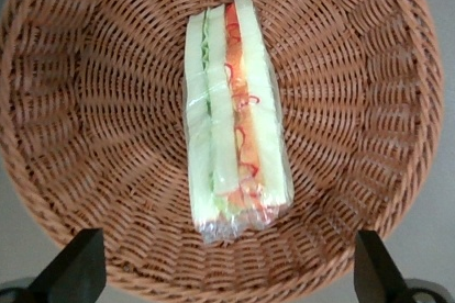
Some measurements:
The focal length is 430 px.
Depth aside, aligning with the basket at (54, 127) needs a move of 137 mm to the left and 9 mm up.
In the gripper's forward direction, the gap from the tips to the basket at (54, 127) measures 144 mm.
The scene depth at the sandwich at (234, 123) is 228 mm.
